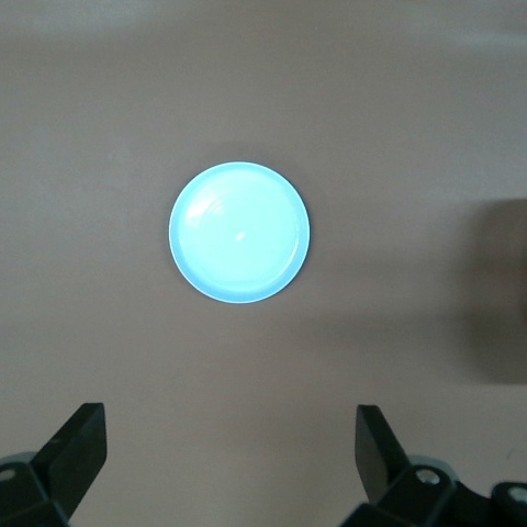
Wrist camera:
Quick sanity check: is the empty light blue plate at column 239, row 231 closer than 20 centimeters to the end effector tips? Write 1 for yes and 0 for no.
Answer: 0
